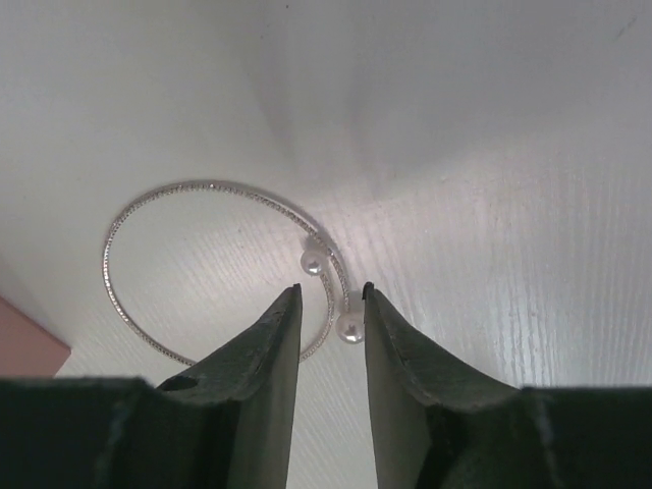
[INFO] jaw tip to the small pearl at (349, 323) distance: 6 cm
